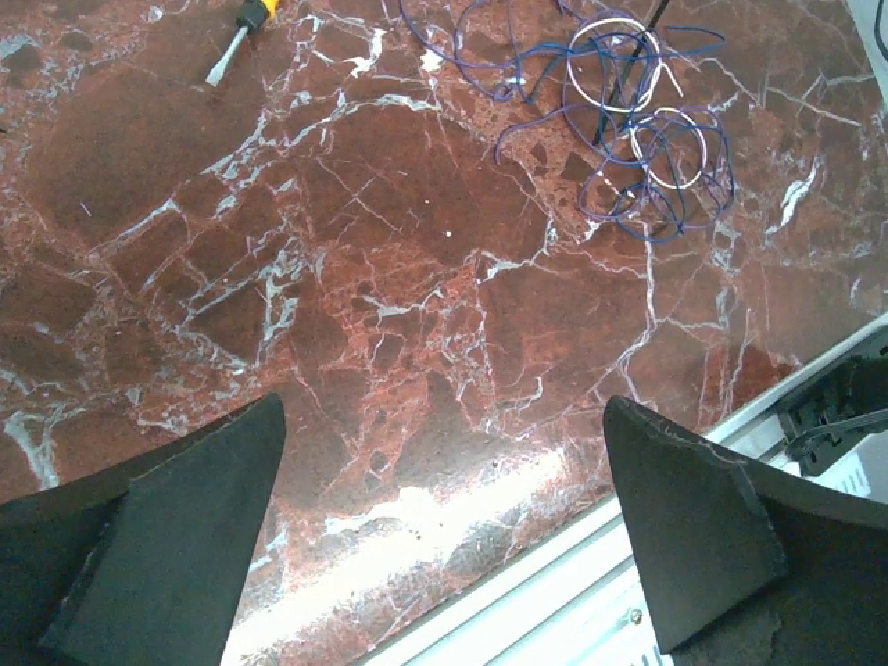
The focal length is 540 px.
Query: In the approach direction, what's the distance between the fingertips and the yellow-handled screwdriver? Roughly is fine.
Result: 10 in
Query: What's the lateral misalignment of the yellow-handled screwdriver relative to the jaws? Roughly is fine.
Result: left by 4 in
